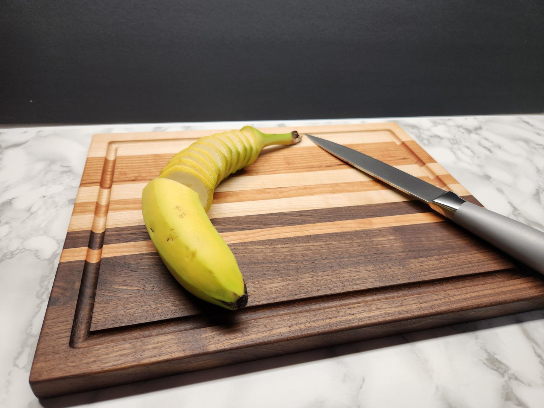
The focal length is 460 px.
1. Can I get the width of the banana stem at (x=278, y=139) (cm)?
Approx. 1.2 cm.
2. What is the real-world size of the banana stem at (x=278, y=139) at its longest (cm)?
Approx. 4.5 cm.
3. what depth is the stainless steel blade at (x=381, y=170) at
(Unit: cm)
Approx. 46.1 cm.
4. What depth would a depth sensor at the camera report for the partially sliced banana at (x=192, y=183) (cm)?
Approx. 37.9 cm.
